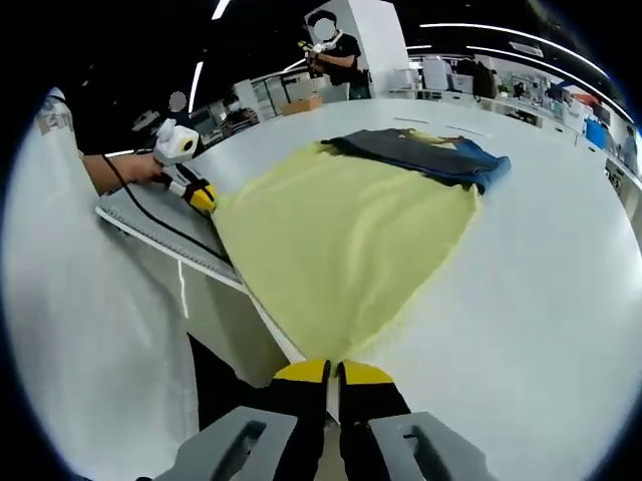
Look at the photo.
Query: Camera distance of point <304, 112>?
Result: approximately 113.8 centimetres
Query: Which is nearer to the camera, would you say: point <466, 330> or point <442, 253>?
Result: point <466, 330>
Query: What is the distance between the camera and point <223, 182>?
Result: approximately 44.9 centimetres
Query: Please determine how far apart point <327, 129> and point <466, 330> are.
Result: approximately 63.1 centimetres
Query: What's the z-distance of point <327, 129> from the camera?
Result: approximately 55.8 centimetres
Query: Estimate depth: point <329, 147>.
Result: approximately 38.3 centimetres
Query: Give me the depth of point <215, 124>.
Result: approximately 442.7 centimetres
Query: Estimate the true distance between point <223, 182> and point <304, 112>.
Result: approximately 102.8 centimetres
